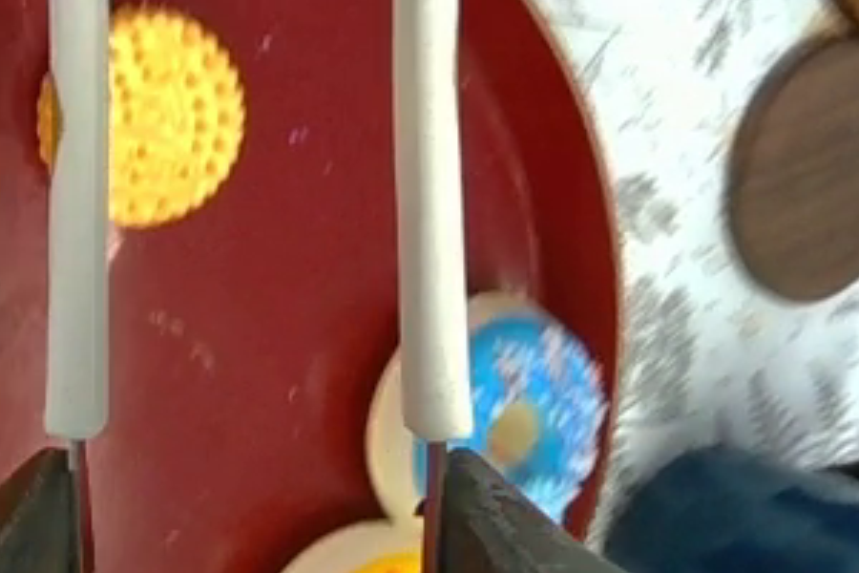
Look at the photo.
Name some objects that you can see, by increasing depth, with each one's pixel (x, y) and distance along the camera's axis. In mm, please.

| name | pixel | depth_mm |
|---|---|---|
| yellow round biscuit | [176, 93] | 275 |
| blue donut | [513, 359] | 322 |

